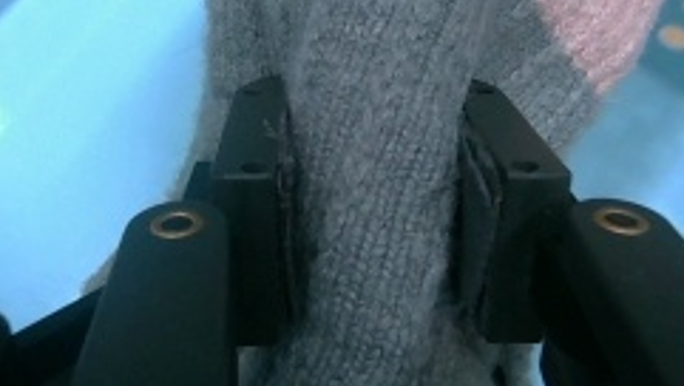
lens-to-point at (x=574, y=219) distance: 0.07 metres
d(the grey-and-pink knit glove @ (x=404, y=83), the point at (x=668, y=55)): 0.13 metres
camera depth of the point at (x=668, y=55): 0.18 metres
measured distance the point at (x=344, y=290) to the point at (x=574, y=219): 0.03 metres
the grey-and-pink knit glove @ (x=404, y=83) z distance from camera: 0.09 metres
estimated depth of the point at (x=472, y=265): 0.09 metres
measured depth of the point at (x=370, y=276): 0.09 metres
